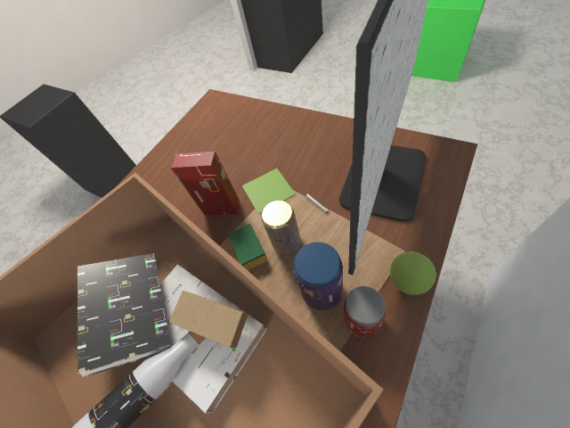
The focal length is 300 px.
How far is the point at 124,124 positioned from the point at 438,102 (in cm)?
207.3

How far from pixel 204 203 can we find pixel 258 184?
15.1 centimetres

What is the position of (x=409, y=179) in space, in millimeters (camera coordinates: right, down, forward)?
(295, -81, 702)

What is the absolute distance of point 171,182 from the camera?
2.763 ft

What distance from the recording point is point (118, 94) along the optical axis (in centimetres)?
235.4

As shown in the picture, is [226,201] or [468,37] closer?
[226,201]

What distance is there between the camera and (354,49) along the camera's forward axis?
215.2cm

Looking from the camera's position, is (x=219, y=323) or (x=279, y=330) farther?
(x=279, y=330)

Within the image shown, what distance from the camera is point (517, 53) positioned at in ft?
6.02

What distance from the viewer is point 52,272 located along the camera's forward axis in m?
0.60

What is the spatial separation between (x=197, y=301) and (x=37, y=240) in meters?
1.65

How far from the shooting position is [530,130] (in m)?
1.50

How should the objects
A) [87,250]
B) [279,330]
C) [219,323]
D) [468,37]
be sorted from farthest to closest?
[468,37] > [87,250] > [279,330] > [219,323]

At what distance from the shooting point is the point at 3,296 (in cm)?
55.3

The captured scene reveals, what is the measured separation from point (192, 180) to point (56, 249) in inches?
11.55

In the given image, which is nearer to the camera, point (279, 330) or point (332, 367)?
point (332, 367)

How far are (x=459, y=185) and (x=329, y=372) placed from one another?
49.8 centimetres

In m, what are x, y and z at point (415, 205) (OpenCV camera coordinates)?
(0.292, -0.019, 0.662)

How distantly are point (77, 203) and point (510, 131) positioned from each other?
7.931 feet

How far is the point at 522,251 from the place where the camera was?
91.7 cm

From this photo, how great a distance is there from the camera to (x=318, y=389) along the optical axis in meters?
0.51

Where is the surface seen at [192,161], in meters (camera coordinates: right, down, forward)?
(-0.189, -0.107, 0.608)

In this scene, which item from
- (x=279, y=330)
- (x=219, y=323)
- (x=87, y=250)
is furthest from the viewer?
(x=87, y=250)
